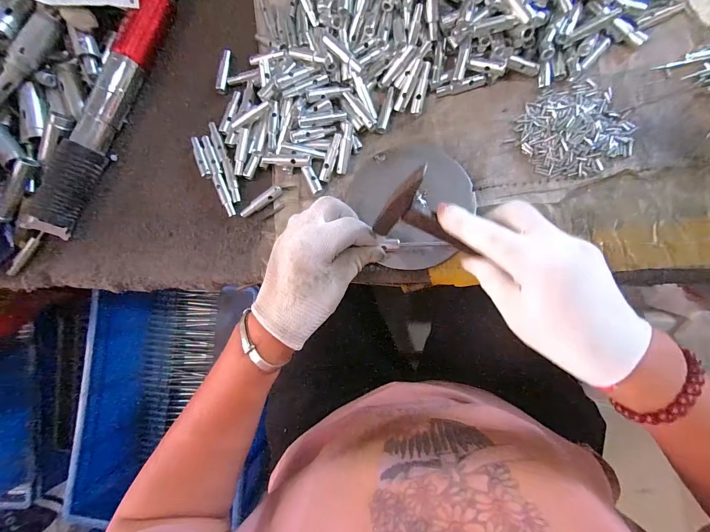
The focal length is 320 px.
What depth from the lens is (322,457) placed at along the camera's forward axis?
11.30 inches

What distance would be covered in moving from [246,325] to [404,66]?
0.304 m

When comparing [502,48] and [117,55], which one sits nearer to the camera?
[502,48]

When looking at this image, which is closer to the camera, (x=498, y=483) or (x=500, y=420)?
(x=498, y=483)

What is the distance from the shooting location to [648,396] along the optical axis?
210mm

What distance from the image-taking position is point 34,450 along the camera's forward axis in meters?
0.677

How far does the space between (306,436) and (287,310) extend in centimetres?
19.8

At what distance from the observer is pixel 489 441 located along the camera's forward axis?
0.267 metres

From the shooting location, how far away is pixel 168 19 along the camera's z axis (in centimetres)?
38.0

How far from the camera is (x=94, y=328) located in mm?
537

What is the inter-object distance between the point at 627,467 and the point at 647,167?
0.457 metres

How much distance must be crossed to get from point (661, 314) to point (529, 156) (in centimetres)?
38.4

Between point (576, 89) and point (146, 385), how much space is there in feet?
2.638

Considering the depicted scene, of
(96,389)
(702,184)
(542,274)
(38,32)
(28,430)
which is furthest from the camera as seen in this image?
(28,430)

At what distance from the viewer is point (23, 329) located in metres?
0.638

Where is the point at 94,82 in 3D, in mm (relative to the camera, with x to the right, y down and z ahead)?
(-291, -205, 359)

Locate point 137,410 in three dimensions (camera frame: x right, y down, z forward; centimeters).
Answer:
(-41.2, 27.5, 60.9)

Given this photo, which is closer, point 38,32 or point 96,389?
point 38,32

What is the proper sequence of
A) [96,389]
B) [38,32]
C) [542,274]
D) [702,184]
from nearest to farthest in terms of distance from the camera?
[542,274] → [702,184] → [38,32] → [96,389]

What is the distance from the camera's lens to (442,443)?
273 mm

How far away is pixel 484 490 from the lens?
8.94 inches

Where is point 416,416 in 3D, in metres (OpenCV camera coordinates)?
(0.061, 0.148, 0.317)

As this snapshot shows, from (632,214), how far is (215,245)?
2.296ft
